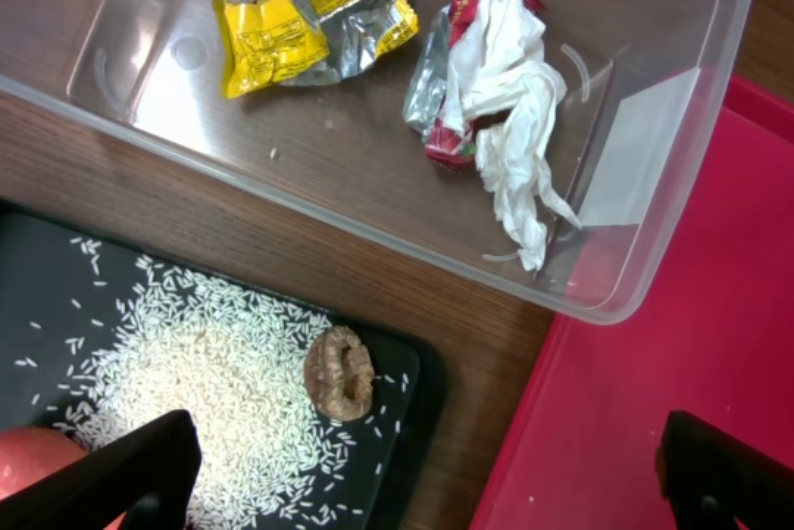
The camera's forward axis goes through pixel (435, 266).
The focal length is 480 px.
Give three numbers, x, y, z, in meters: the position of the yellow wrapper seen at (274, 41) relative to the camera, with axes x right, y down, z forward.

(-0.084, -0.119, 0.251)

